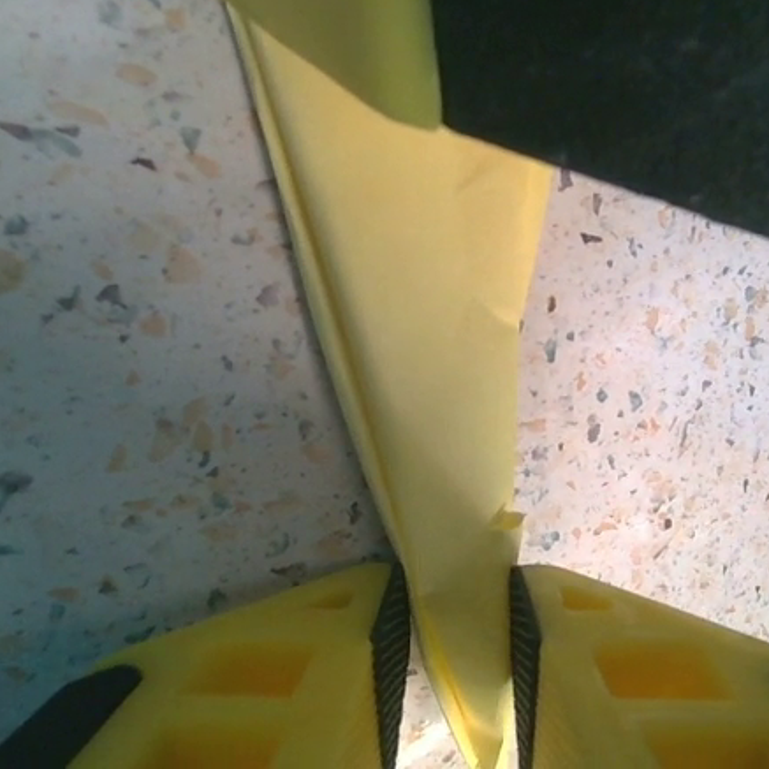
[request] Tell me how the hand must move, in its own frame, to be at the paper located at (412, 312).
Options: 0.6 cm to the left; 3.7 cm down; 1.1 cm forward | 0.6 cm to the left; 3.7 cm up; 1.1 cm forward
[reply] 0.6 cm to the left; 3.7 cm up; 1.1 cm forward
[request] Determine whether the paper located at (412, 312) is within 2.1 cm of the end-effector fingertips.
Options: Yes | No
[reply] No
